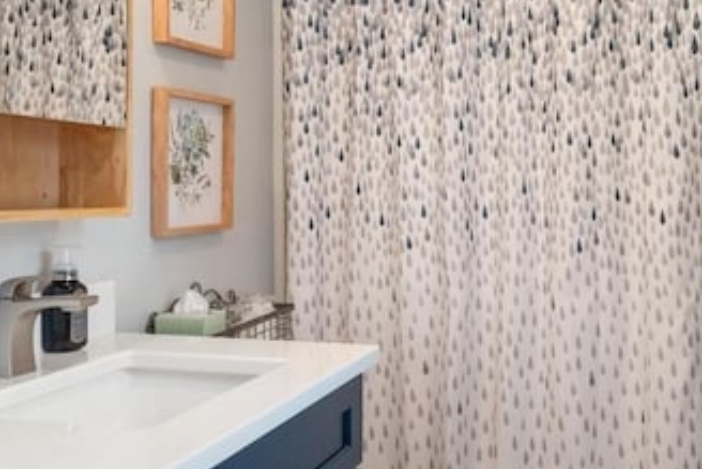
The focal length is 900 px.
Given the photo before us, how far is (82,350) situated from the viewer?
5.54ft

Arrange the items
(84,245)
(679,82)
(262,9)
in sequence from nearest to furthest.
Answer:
(84,245), (679,82), (262,9)

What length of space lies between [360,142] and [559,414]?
2.92 feet

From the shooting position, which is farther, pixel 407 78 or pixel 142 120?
pixel 407 78

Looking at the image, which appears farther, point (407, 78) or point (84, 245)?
point (407, 78)

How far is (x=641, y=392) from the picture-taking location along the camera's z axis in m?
2.24

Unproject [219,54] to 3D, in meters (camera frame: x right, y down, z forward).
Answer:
(-0.32, -0.45, 2.22)

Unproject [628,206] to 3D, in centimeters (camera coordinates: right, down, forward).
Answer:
(70, -7, 222)

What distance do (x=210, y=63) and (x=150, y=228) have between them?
0.48 meters

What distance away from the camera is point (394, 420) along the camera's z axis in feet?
8.27

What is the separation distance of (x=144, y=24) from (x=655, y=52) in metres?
1.22

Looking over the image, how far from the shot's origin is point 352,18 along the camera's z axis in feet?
8.03

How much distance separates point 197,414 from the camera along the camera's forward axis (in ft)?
4.02

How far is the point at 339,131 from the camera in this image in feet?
8.13

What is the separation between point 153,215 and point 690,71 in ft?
4.32

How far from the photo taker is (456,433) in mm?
2436

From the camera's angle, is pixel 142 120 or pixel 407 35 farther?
pixel 407 35

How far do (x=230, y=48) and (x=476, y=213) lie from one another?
0.77 metres

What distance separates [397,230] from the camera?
96.2 inches

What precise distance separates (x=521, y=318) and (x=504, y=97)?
58 centimetres

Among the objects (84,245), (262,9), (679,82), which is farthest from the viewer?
(262,9)

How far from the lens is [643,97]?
2.18 m

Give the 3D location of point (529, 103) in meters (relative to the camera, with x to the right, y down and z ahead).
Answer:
(0.46, -0.34, 2.28)
